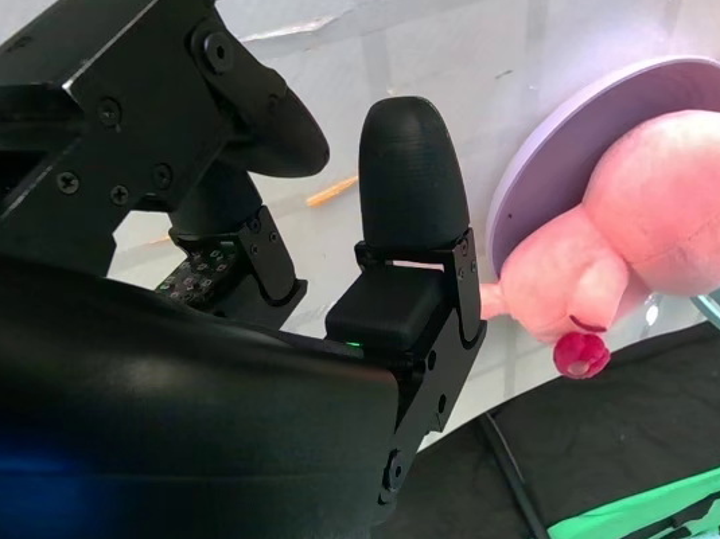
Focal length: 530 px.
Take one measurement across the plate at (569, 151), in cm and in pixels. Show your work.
True size ≈ 15.4 cm
Edges: (488, 215), (718, 63)
Apparent size = √((718 − 488)² + (215 − 63)²) = 276 px
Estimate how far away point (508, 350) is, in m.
0.492
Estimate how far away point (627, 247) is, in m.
0.299
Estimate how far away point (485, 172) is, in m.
0.325
